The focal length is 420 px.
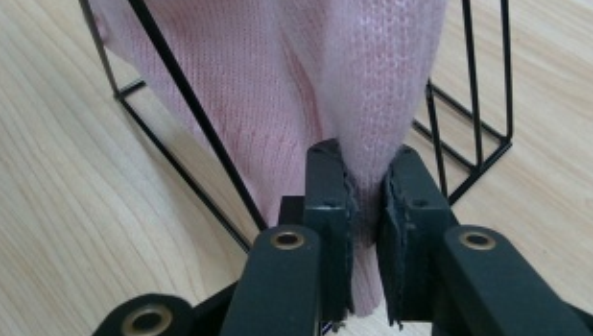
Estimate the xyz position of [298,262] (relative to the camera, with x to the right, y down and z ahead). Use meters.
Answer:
(0.000, 0.015, 0.066)

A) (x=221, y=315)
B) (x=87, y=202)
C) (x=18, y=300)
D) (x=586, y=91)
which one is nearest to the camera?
(x=221, y=315)

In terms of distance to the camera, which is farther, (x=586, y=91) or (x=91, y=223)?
(x=586, y=91)

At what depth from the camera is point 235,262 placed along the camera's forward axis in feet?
0.708

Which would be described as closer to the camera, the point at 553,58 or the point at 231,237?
the point at 231,237

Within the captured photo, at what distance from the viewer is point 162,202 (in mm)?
233

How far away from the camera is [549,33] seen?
294 millimetres

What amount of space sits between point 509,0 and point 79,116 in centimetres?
32.5

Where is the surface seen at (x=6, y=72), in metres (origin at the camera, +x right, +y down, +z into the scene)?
(-0.191, -0.064, 0.284)

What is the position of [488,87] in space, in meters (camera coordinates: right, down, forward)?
(0.129, -0.054, 0.270)

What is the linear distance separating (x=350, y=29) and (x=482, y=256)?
0.149ft

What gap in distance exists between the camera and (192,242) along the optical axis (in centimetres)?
22.1

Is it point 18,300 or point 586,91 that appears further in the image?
point 586,91

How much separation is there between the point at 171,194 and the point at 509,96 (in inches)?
7.69

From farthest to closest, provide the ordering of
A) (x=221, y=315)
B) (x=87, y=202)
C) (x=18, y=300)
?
(x=87, y=202), (x=18, y=300), (x=221, y=315)

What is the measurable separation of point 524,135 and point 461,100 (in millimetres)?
44

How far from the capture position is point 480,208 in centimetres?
22.7

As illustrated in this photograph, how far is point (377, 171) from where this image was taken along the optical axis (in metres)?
0.090

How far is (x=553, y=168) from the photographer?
0.238 metres

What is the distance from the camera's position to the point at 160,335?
0.186ft

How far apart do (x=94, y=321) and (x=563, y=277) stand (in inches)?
9.07

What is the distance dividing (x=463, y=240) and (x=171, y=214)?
18.8cm

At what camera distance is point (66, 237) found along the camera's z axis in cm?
22.5
